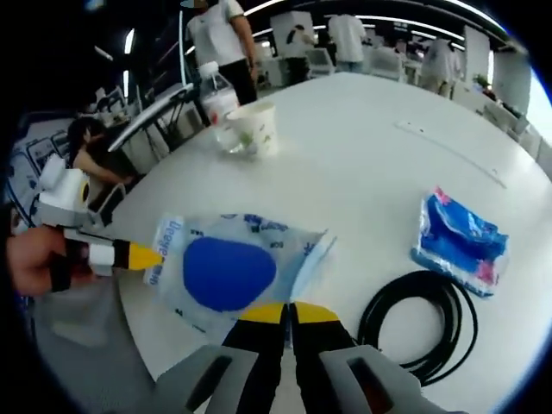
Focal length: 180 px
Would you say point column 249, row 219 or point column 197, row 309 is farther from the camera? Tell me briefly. Point column 249, row 219 is further.
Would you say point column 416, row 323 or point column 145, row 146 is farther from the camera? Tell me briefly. Point column 145, row 146 is further.
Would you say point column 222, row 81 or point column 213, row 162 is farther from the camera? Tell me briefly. Point column 213, row 162 is further.
